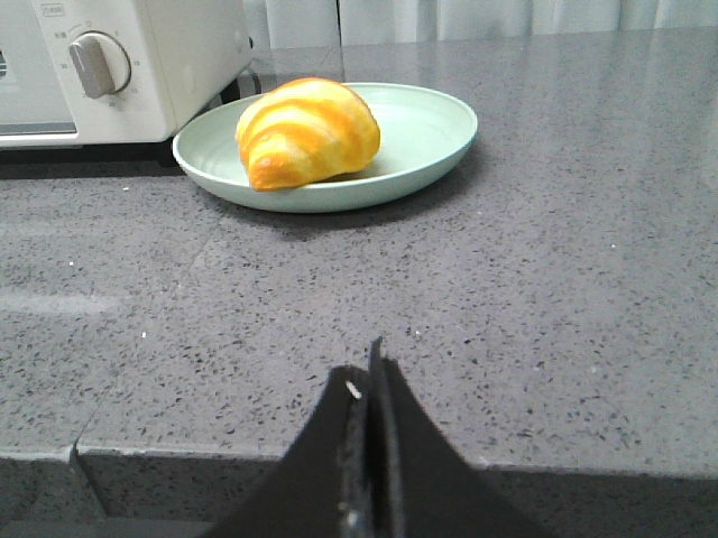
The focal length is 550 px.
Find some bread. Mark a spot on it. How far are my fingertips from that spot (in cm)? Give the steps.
Where the fingertips would meet: at (369, 407), depth ~ 11.7 cm
Bread: at (310, 131), depth ~ 28.3 cm
Ahead = object depth - fingertip depth = 28.3 - 11.7 = 16.6 cm
Right of the fingertips ~ -2.6 cm
Down from the fingertips ~ -9.6 cm
Total distance = sqrt(ahead**2 + right**2 + down**2) = sqrt(16.6**2 + (-2.6)**2 + (-9.6)**2) = 19.4 cm
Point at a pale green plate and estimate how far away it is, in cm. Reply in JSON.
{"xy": [427, 126], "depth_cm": 40.0}
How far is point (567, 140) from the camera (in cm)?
38.8
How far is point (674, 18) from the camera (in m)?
0.67
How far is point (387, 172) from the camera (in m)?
0.35
